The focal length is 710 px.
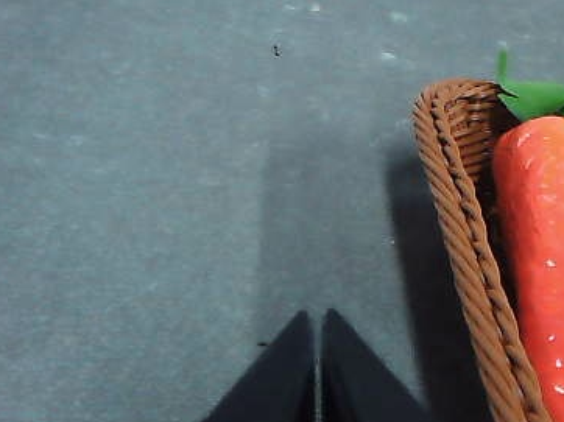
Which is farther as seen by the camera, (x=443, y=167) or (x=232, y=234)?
(x=232, y=234)

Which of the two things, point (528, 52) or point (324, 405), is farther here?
point (528, 52)

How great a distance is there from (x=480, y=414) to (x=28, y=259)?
0.188 metres

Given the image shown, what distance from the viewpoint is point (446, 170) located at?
0.873 ft

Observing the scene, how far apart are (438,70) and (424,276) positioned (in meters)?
0.212

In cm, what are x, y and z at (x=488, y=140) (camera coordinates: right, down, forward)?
(9.8, -3.3, 32.9)

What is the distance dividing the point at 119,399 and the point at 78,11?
1.045 ft

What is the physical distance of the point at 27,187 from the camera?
13.18 inches

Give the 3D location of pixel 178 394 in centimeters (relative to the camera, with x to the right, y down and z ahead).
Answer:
(-3.6, 6.4, 25.7)

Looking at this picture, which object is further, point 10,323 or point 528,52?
point 528,52

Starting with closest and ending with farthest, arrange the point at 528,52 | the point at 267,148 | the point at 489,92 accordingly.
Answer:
the point at 489,92 < the point at 267,148 < the point at 528,52

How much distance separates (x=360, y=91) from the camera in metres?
0.446

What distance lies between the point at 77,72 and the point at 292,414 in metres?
0.369

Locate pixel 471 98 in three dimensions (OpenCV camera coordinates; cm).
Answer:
(8.8, -5.2, 32.1)

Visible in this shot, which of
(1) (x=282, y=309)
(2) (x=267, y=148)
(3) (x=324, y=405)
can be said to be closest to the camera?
(3) (x=324, y=405)

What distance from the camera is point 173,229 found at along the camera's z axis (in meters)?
0.324

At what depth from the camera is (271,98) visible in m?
0.426

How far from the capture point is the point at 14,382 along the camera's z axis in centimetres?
25.4

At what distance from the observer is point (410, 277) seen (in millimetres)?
316

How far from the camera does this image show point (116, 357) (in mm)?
267

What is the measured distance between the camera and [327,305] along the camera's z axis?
29.8cm

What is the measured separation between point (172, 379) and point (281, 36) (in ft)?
0.976

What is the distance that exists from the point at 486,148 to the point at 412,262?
0.065 meters
